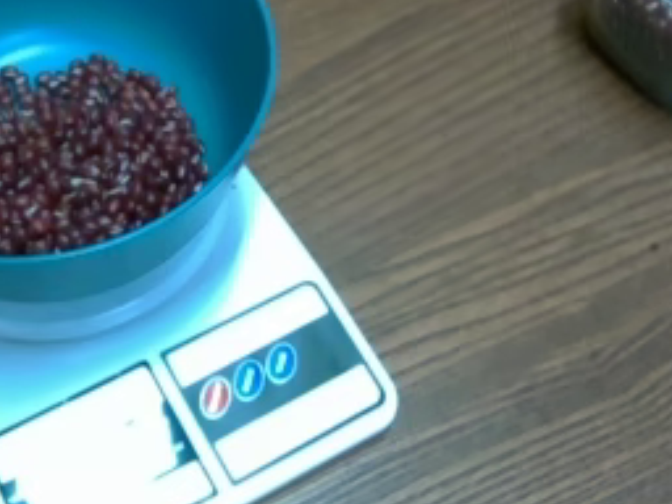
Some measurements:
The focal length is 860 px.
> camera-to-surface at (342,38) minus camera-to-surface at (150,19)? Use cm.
9.4 centimeters
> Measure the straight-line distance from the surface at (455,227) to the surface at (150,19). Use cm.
15.9 centimeters
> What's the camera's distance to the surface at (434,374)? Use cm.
35.3 centimeters
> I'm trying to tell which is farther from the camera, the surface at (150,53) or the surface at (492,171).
the surface at (492,171)
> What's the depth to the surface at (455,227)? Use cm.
39.1 centimeters
